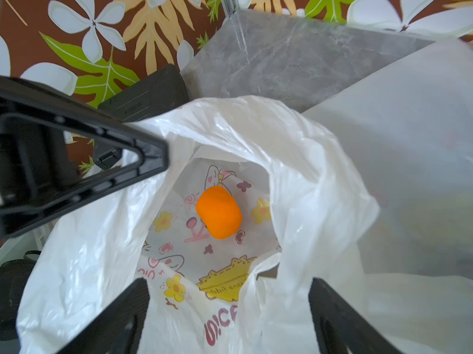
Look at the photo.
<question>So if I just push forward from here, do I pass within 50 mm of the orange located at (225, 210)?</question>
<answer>no</answer>
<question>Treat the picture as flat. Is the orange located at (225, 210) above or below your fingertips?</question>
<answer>above</answer>
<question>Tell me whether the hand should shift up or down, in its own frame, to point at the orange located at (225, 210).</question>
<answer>down</answer>
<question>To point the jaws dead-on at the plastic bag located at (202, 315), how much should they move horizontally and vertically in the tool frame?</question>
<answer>left by 28 mm and down by 133 mm</answer>
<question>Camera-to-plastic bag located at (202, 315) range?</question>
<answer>214 mm</answer>
